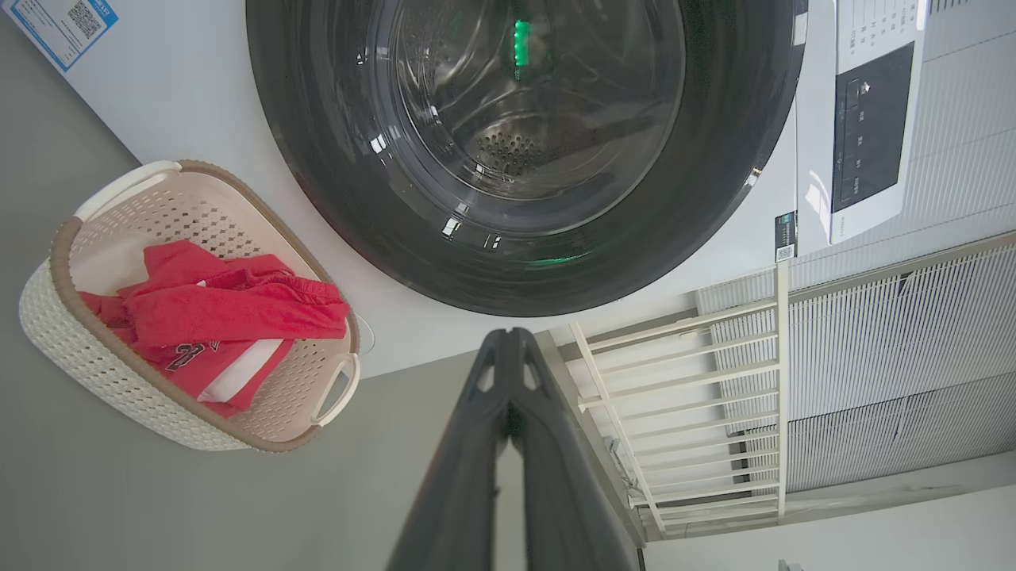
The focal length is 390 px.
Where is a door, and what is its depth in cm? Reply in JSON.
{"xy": [731, 159], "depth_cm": 36.0}
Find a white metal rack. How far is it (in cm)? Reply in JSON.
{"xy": [682, 380], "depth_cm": 165.5}
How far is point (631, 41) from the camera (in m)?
0.36
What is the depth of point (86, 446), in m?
0.34
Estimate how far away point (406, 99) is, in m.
0.40
